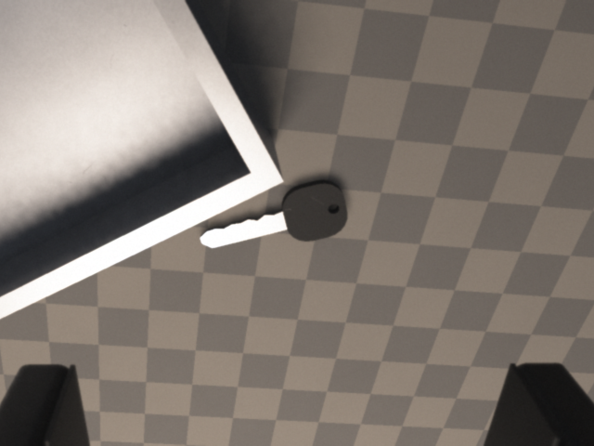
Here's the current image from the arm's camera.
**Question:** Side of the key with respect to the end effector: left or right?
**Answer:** Right

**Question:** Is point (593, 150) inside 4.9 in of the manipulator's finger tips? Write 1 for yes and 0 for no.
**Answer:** 0

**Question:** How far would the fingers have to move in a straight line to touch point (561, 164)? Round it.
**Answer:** 6 in

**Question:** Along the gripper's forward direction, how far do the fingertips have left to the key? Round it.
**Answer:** 4 in

